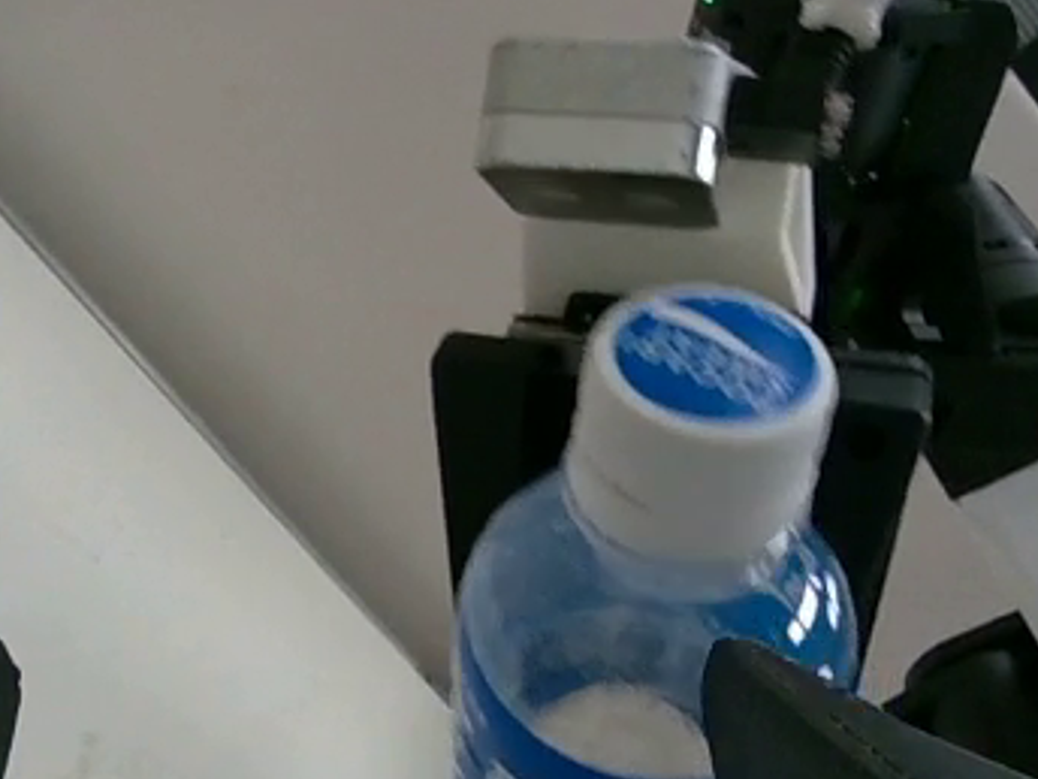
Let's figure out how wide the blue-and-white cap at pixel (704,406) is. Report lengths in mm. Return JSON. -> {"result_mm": 33}
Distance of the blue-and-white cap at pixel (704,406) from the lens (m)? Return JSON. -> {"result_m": 0.155}
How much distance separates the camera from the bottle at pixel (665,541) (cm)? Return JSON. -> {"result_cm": 16.3}
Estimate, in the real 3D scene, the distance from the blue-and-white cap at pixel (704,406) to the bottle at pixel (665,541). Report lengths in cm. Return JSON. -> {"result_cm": 2.0}
